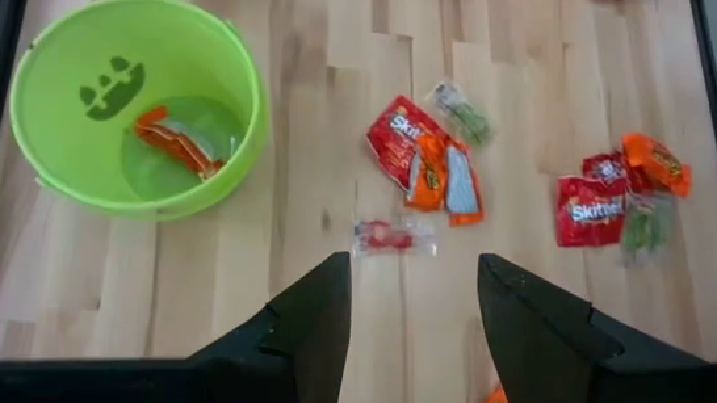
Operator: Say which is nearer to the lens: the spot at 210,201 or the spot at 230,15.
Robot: That's the spot at 210,201.
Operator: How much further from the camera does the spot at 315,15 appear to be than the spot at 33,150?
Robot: Roughly 17.2 cm.
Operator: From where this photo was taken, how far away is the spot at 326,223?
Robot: I'd estimate 39.0 cm.
